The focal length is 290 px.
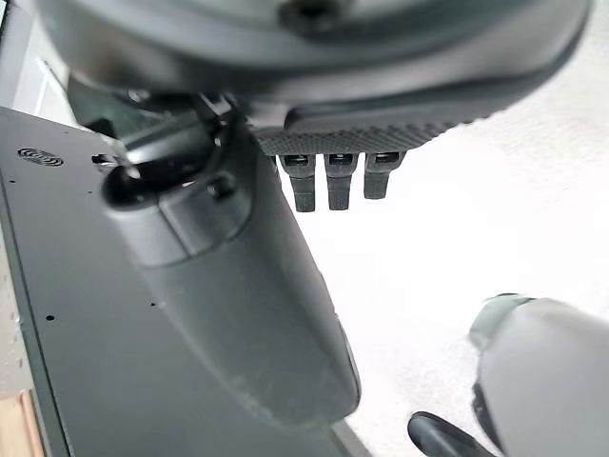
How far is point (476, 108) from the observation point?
6.5 cm

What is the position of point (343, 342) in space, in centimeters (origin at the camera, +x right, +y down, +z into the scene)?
(1.2, 3.1, 8.5)

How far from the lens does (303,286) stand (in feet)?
0.237

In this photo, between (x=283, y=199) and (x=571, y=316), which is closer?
(x=283, y=199)

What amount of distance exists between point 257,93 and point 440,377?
1.819 feet

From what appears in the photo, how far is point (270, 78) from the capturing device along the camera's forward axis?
55mm

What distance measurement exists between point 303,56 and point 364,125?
1.12 inches

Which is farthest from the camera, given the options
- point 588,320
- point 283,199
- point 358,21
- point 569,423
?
point 588,320

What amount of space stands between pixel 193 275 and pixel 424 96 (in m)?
0.063

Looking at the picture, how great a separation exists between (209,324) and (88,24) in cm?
6.0

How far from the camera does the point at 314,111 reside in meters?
0.066

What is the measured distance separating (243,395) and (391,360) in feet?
1.690

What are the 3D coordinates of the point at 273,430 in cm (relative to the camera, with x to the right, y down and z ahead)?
(-5.0, 33.1, 48.6)

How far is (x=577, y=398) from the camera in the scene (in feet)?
0.528

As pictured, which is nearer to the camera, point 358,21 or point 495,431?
point 358,21

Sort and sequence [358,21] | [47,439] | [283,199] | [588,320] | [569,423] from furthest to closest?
[47,439]
[588,320]
[569,423]
[283,199]
[358,21]

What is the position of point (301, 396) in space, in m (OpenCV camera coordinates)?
(0.000, 0.043, 0.077)

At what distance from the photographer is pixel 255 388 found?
0.074 meters

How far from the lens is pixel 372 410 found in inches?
21.12

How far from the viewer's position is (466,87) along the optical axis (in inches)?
2.36

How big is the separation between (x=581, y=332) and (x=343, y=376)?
21.8cm

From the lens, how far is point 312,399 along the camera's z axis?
3.09 inches

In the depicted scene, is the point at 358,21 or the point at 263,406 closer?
the point at 358,21
